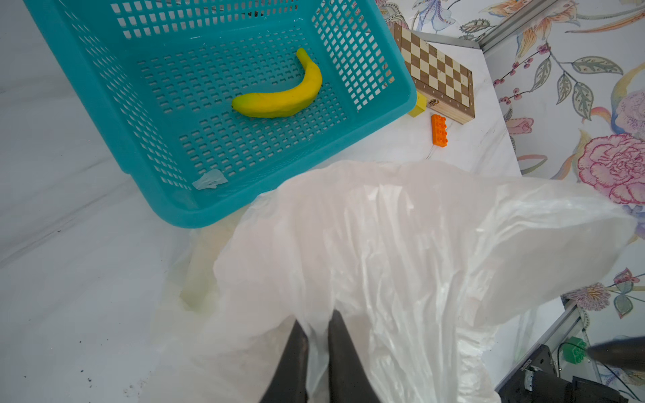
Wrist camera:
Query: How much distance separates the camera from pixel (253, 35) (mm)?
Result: 348 millimeters
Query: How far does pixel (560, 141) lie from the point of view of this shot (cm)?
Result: 59.7 centimeters
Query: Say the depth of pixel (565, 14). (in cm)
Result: 55.0 centimeters
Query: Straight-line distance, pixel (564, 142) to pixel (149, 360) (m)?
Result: 0.940 meters
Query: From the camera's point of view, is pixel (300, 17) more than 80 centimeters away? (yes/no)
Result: No
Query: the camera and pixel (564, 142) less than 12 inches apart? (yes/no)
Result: No
